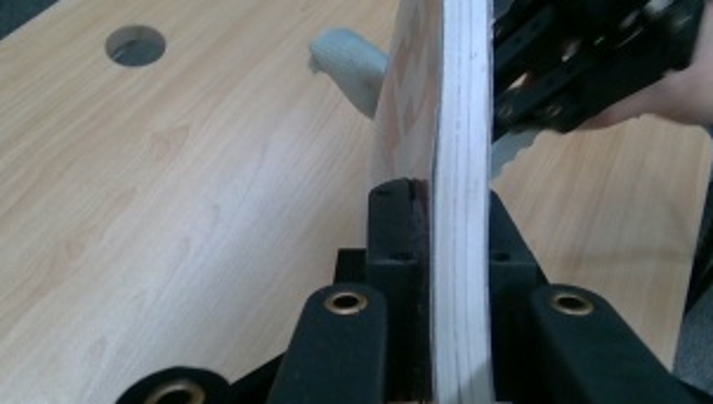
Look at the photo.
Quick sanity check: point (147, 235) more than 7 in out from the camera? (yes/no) yes
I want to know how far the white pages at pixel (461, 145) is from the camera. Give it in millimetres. 71 mm
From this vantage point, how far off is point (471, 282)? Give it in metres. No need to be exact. 0.07 m
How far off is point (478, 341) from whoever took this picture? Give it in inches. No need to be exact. 3 in
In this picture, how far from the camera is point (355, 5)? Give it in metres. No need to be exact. 0.52 m
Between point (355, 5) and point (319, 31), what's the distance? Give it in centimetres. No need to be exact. 6 cm
